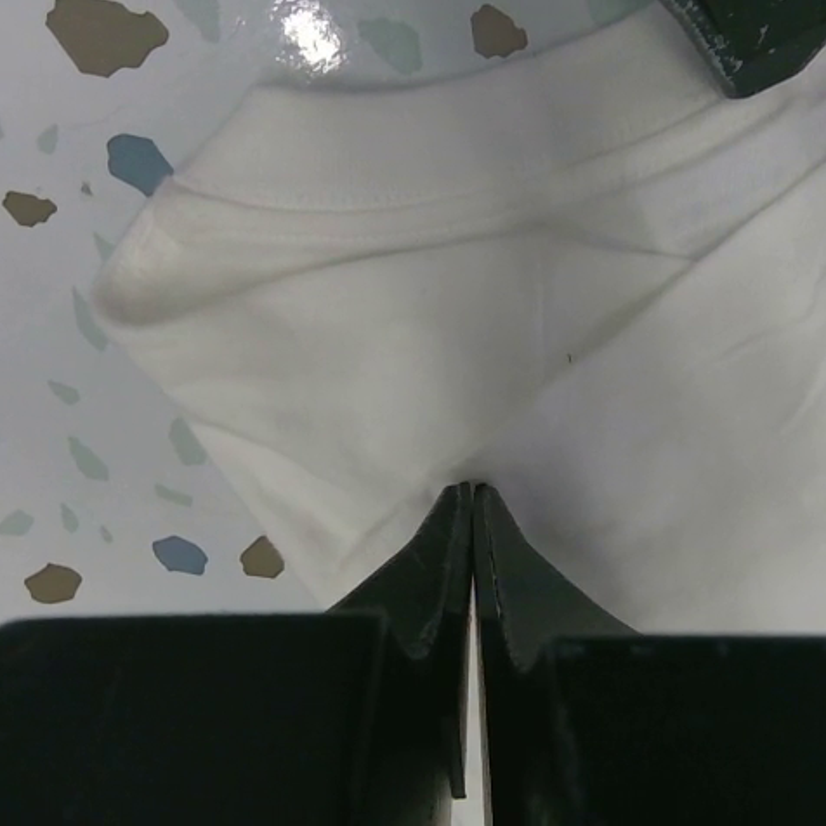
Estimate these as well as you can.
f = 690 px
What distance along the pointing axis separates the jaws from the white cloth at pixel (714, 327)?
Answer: 2.1 centimetres
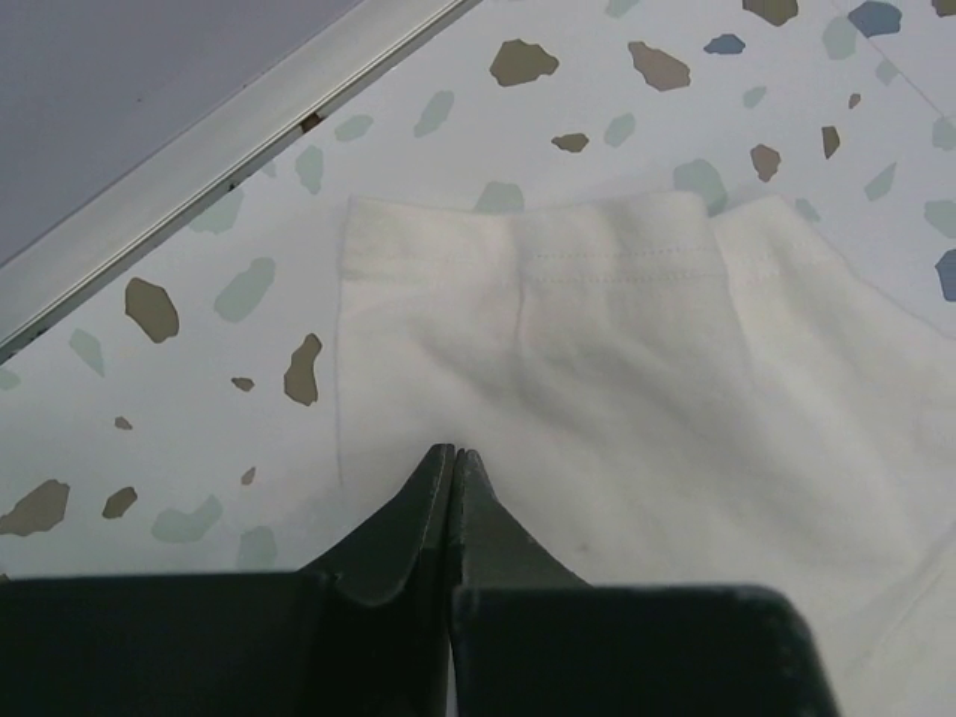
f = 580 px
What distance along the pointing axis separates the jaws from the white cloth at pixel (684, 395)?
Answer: 1.6 centimetres
